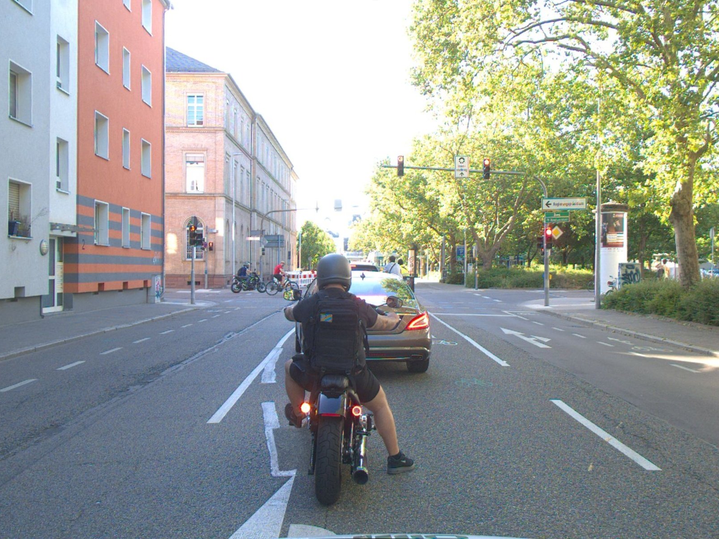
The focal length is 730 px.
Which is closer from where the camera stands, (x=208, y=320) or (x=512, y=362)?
(x=512, y=362)

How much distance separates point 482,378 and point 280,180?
71538 mm

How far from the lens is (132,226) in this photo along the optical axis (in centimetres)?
2713

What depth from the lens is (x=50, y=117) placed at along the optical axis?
65.2ft

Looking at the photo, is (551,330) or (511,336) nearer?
(511,336)

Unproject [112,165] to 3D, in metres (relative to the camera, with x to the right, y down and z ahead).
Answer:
(-8.44, -3.38, 24.90)

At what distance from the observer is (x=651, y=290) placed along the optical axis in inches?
893

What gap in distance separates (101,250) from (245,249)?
3342 centimetres

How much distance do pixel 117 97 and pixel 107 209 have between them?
3.86 m

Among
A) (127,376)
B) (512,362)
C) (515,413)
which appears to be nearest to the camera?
(515,413)

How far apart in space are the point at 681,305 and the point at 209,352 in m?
13.5

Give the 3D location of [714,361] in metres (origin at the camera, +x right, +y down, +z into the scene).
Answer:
(6.23, 1.54, 12.63)

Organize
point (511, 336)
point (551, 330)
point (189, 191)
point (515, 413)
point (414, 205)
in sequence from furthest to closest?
point (414, 205) > point (189, 191) > point (551, 330) > point (511, 336) > point (515, 413)

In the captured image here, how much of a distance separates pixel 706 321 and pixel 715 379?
8994mm

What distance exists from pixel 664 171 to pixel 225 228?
3294 centimetres

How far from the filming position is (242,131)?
56.6 metres

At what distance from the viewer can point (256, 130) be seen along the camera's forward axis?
200 ft

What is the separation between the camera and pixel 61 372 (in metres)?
11.1

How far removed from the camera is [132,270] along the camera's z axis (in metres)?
27.1

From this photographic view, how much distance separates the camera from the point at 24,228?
60.3 ft

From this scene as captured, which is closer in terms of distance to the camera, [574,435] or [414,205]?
[574,435]

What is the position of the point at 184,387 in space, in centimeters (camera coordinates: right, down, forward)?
(-228, 146, 949)

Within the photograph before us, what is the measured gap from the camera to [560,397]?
871cm
